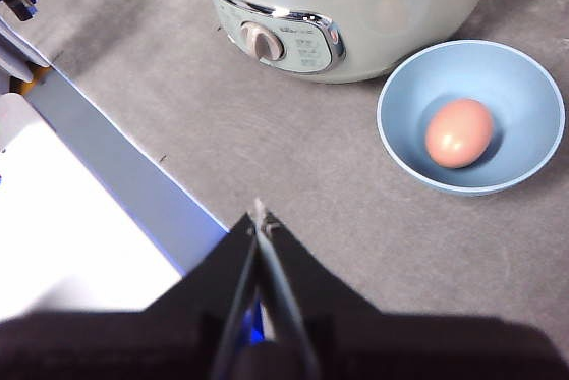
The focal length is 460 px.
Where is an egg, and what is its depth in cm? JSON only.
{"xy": [460, 129], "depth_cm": 33.7}
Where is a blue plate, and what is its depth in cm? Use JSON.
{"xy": [492, 73], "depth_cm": 35.6}
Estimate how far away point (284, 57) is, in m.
0.371
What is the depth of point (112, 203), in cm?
45.5
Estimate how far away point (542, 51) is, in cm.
38.8
